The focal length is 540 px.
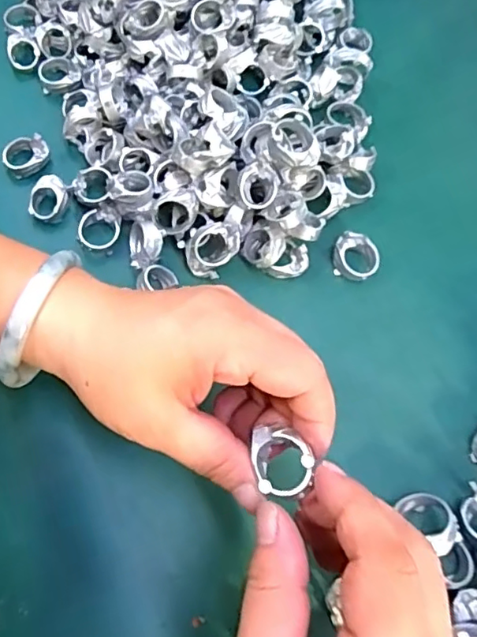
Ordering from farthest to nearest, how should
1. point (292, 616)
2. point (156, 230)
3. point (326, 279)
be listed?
point (326, 279), point (156, 230), point (292, 616)

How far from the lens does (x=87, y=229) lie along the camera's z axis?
1.057ft

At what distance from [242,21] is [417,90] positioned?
0.465 feet

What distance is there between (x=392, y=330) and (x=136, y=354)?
0.597 ft

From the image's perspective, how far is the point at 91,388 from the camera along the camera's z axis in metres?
0.221

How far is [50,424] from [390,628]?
16.8 cm

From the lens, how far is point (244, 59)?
1.173 feet

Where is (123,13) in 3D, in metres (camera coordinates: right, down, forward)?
(-0.079, -0.210, 0.332)

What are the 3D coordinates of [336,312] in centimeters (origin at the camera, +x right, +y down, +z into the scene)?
(5.2, -0.9, 34.3)

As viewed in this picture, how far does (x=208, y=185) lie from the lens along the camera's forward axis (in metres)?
0.301

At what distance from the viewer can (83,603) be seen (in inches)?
10.76

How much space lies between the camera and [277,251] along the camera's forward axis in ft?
1.062

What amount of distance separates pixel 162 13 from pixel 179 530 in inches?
12.14

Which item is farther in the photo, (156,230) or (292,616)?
(156,230)

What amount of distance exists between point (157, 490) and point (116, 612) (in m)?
0.055

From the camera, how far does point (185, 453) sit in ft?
0.739

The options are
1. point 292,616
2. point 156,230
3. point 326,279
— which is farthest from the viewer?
point 326,279

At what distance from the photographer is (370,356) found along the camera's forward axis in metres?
0.339

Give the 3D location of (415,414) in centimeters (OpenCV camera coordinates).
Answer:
(9.1, 4.6, 33.5)

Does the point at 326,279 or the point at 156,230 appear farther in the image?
the point at 326,279

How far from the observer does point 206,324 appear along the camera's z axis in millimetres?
213

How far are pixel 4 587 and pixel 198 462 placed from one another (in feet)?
0.410
